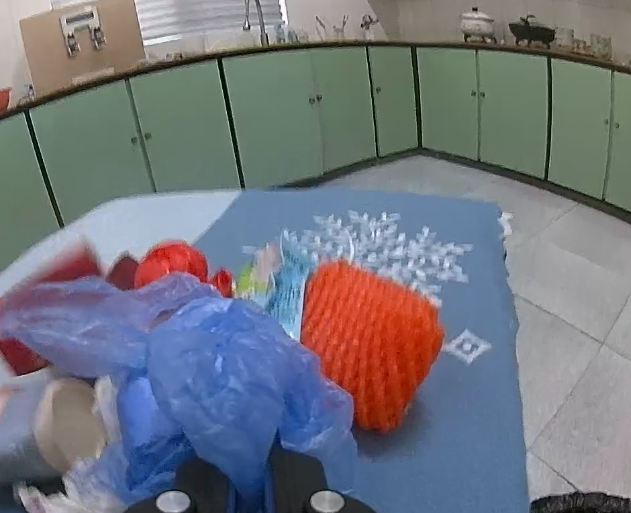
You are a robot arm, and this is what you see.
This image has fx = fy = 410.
The spot at (168, 511) — depth? (in cm) Answer in JSON.
Answer: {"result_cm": 6}
Which of the spot at (389, 390) and the spot at (206, 14) is at the front, depth-wise? Answer in JSON.
Answer: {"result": "spot at (389, 390)"}
So how far away from us is the spot at (379, 301) in this picture? (in cm) Answer in JSON.
Answer: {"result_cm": 21}
In this picture, how far from the camera is the spot at (388, 438)? (in cm) Answer in JSON.
Answer: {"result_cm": 19}
